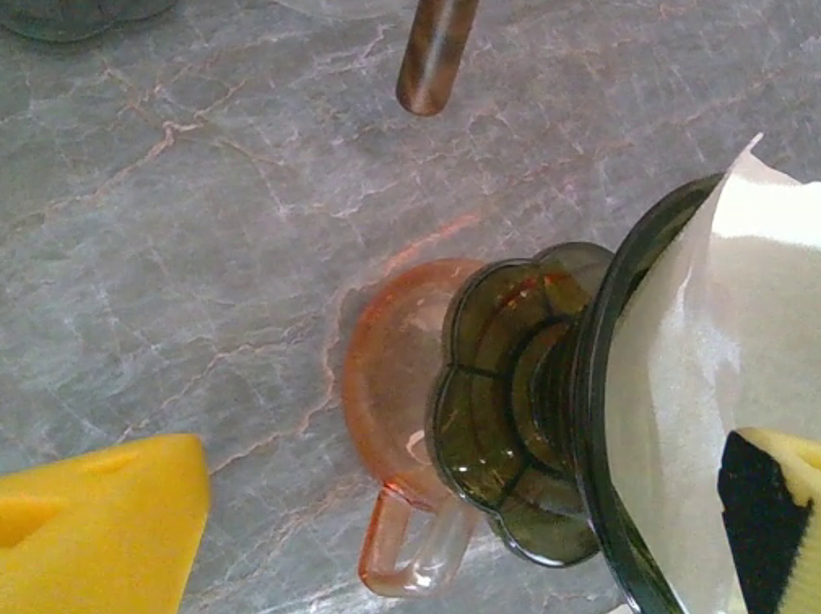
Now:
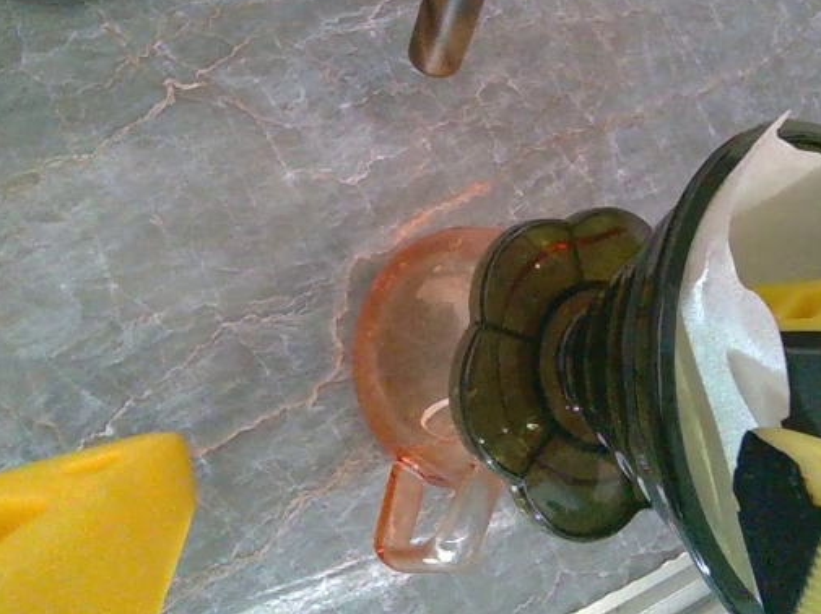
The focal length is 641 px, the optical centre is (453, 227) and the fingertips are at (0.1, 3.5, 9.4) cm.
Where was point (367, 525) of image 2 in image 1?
[356, 549]
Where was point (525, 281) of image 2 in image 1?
[498, 318]
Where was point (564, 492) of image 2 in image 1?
[541, 521]
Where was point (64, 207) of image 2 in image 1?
[67, 245]
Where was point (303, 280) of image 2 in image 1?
[295, 311]
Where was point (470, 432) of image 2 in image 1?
[443, 466]
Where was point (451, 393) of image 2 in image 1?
[426, 427]
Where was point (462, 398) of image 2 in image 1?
[435, 432]
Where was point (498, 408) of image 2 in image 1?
[471, 441]
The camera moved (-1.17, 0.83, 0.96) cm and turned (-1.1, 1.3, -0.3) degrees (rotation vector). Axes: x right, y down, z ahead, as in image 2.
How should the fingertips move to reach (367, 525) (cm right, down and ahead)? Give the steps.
In image 1: (356, 549)
Lens distortion: small
Without the rotation = (356, 549) rotated by (1.1, -1.3, 0.3) degrees = (340, 534)
Disparity in x = 340 - 367 = -27 px
Pixels from centre = 340 - 453 = -113 px
Depth = (focal length * move right - pixels from centre * move ahead) / disparity = (641 * (-1.17) - (-113) * 0.96) / (-27) = (-749.97 - (-108.48)) / (-27) = -641.49 / (-27) = 23.8 cm
Right of the camera = (x - centre x) * depth / focal length = (367 - 453) * 23.8 / 641 = -3.2 cm
Down from the camera = (y - centre y) * depth / focal length = (525 - 227) * 23.8 / 641 = 11.1 cm
Offset = (right, down, depth) - fingertips = (-3.2, 11.1, 23.8) - (0.1, 3.5, 9.4) = (-3.3, 7.6, 14.4) cm
Between the fingers? no
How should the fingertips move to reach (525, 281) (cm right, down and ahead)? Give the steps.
In image 1: (498, 318)
Lens distortion: small
Without the rotation = (498, 318) rotated by (1.1, -1.3, 0.3) degrees = (483, 306)
Disparity in x = 483 - 525 = -42 px
Pixels from centre = 483 - 453 = 30 px
Depth = (focal length * move right - pixels from centre * move ahead) / disparity = (641 * (-1.17) - 30 * 0.96) / (-42) = (-749.97 - 28.8) / (-42) = -778.77 / (-42) = 18.5 cm
Right of the camera = (x - centre x) * depth / focal length = (525 - 453) * 18.5 / 641 = 2.1 cm
Down from the camera = (y - centre y) * depth / focal length = (281 - 227) * 18.5 / 641 = 1.6 cm
Offset = (right, down, depth) - fingertips = (2.1, 1.6, 18.5) - (0.1, 3.5, 9.4) = (2.0, -1.9, 9.1) cm
Between the fingers? no
